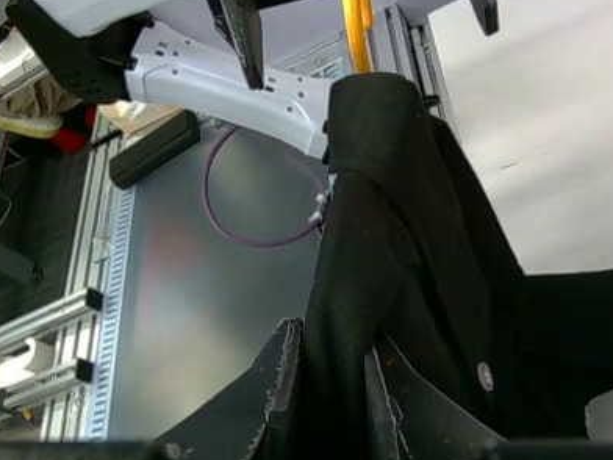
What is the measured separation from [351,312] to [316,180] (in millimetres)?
643

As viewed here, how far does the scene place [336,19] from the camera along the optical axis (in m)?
0.866

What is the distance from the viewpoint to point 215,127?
93.7 centimetres

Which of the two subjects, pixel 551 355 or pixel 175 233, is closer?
pixel 551 355

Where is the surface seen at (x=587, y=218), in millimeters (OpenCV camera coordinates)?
(262, -11, 556)

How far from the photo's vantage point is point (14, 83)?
1.398m

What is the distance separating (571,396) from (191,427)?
1.514 feet

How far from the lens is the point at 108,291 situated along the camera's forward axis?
885 mm

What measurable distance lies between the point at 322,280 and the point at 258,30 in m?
0.159

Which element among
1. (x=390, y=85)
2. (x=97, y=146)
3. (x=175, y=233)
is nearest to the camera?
(x=390, y=85)

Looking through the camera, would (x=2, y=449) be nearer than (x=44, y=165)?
Yes

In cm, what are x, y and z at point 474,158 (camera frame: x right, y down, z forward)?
(18.3, -7.7, 65.7)

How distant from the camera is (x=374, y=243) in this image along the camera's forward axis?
15.2cm

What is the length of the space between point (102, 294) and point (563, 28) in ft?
2.276

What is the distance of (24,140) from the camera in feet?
10.160

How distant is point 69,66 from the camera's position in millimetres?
546

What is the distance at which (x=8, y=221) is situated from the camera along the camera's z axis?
2.936 metres

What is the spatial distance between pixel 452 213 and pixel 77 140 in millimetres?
2817

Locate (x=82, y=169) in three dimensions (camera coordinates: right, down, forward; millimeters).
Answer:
(-997, -267, 2794)

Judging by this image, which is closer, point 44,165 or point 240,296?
point 240,296

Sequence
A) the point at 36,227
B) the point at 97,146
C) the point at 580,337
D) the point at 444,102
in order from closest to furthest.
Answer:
the point at 580,337 → the point at 444,102 → the point at 97,146 → the point at 36,227

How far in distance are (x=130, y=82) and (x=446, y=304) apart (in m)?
0.460

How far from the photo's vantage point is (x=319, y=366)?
0.404 ft
